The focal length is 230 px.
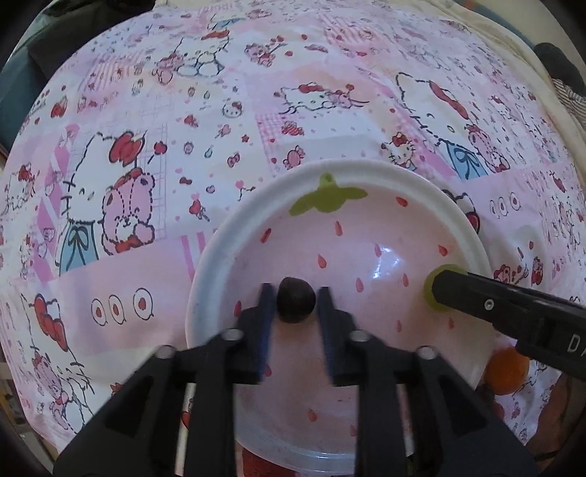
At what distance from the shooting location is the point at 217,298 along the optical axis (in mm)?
109

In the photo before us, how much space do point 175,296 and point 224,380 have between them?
70 millimetres

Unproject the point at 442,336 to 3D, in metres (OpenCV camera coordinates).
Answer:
(0.106, 0.072, 0.124)

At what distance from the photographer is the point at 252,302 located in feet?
0.400

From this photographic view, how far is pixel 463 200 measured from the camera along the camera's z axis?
0.129m

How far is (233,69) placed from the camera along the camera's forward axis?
178 millimetres

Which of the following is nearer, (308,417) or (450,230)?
(308,417)

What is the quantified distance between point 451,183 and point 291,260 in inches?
4.98

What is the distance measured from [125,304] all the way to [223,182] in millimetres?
99

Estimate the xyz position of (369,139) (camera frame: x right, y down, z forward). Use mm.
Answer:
(55, -71, 149)

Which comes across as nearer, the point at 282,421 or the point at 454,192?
the point at 282,421

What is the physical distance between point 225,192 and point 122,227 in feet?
0.233

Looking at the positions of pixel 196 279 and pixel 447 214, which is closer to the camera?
pixel 196 279

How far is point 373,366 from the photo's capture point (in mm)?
60

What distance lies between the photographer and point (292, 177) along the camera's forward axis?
0.415 ft

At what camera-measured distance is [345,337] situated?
0.256 ft

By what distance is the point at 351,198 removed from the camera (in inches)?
5.53
